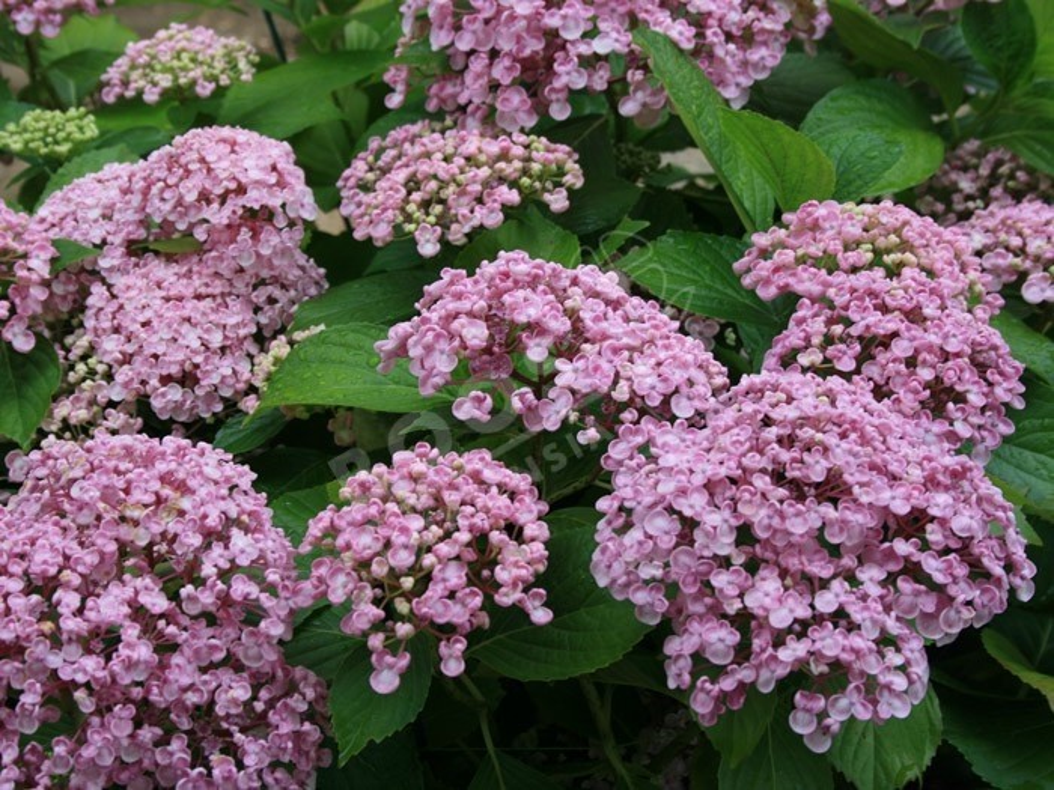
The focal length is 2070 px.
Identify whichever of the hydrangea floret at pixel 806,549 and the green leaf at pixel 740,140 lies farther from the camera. green leaf
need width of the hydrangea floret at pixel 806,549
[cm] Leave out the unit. 15
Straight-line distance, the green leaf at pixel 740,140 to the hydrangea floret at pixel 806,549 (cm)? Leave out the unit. 26
